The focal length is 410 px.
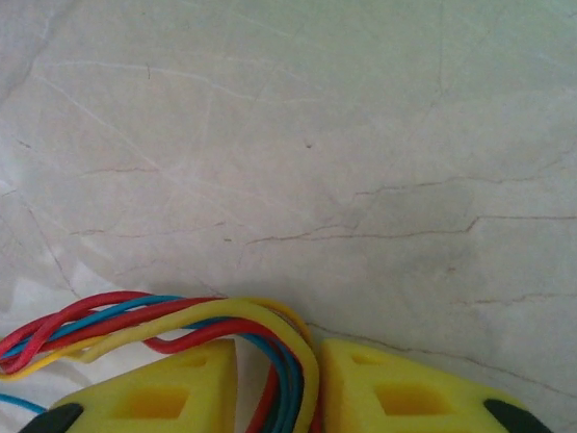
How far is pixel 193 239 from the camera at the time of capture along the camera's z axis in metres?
0.103

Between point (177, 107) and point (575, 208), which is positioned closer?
point (575, 208)

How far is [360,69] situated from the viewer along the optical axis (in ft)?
0.308

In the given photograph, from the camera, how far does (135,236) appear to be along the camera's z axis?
0.107 metres

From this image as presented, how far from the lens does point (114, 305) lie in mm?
100

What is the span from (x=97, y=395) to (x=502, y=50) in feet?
0.336

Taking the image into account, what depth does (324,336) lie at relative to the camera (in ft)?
0.308

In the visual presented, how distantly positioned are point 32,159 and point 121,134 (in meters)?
0.031

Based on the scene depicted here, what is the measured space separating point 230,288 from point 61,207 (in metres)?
0.056

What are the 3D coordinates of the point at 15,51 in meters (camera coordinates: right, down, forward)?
(-0.085, -0.051, 0.121)

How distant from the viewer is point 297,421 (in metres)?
0.086

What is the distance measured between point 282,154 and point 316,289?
3.3cm

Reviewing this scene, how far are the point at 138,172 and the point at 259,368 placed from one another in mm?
59

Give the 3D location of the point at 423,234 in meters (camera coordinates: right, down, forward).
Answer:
(0.029, 0.004, 0.089)

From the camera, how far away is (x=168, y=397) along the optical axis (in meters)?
0.073

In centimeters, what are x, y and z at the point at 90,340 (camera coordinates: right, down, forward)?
(-4.7, 3.0, 9.6)

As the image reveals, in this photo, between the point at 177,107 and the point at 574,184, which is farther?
the point at 177,107

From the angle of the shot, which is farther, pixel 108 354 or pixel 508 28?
pixel 108 354

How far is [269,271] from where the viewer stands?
0.098 m

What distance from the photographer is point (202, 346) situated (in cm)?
8.6

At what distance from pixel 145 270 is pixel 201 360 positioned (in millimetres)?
35
